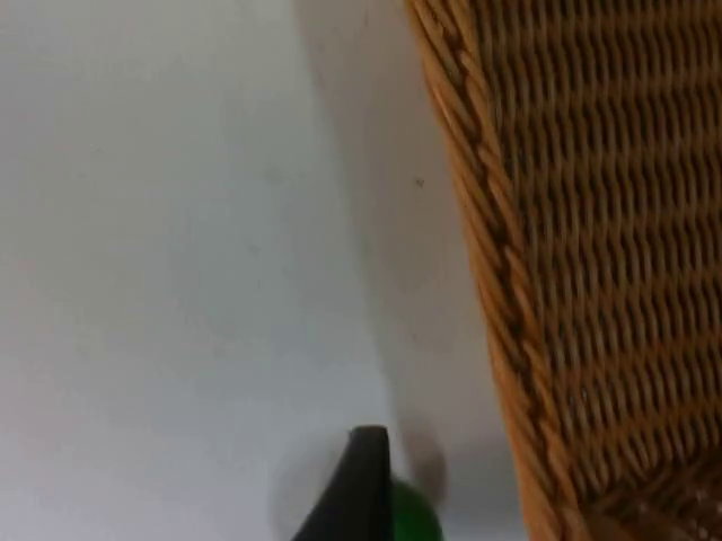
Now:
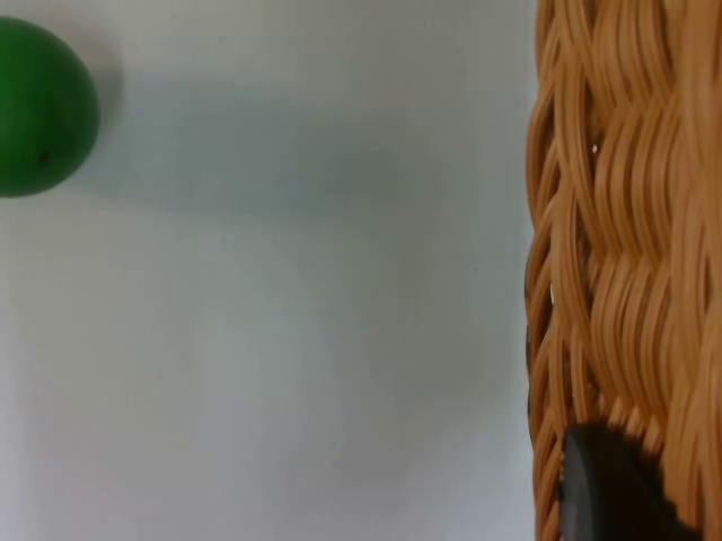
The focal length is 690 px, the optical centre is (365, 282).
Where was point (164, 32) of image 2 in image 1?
[465, 399]
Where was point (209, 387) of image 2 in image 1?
out of view
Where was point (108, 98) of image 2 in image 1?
[434, 470]
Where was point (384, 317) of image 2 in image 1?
out of view
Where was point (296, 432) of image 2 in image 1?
out of view
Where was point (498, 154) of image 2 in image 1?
out of view
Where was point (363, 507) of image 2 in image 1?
out of view
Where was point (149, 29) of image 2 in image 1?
[454, 402]
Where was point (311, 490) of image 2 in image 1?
out of view
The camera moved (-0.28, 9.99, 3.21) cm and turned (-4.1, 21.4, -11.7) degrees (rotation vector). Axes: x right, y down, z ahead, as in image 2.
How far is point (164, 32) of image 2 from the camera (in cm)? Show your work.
Match in image 1: (465, 399)
Lens distortion: small
Without the rotation = (465, 399) rotated by (4.1, -21.4, 11.7) degrees = (184, 342)
Parallax in y = 342 - 32 = 310 px
Pixels from centre = 342 - 282 = 60 px
Depth = (focal length × move down - pixels from centre × move ahead) / parallax = (690 × 9.99 - 60 × 3.21) / 310 = (6893.1 - 192.6) / 310 = 6700.5 / 310 = 21.6 cm
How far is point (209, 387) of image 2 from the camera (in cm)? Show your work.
Match in image 1: out of view, so can't triangulate
Estimated depth ≈ 24.1 cm
